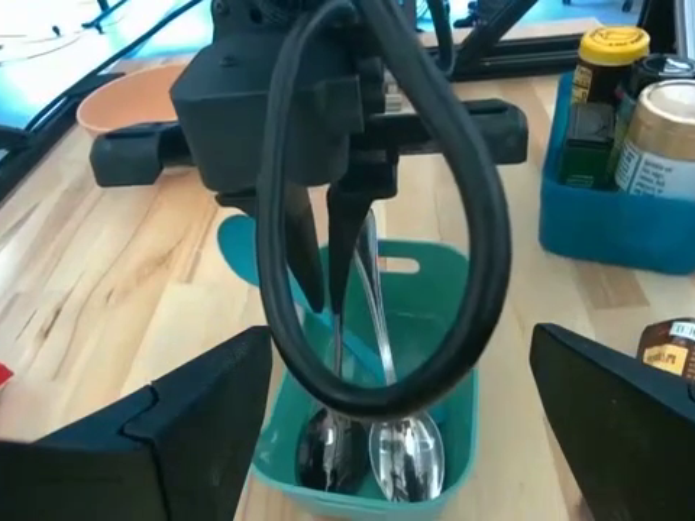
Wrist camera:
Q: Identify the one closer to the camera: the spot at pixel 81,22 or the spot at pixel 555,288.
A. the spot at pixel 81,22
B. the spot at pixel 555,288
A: B.
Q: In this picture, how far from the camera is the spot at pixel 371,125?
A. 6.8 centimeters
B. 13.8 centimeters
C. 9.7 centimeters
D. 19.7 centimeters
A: D.
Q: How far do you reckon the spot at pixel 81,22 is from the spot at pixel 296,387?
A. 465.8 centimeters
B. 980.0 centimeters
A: A.
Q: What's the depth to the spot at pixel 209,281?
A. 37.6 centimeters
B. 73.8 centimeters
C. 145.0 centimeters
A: A.
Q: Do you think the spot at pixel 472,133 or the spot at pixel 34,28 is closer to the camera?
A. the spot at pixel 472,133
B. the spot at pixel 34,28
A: A.
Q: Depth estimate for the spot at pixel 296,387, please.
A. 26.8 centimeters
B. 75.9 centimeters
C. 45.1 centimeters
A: A.
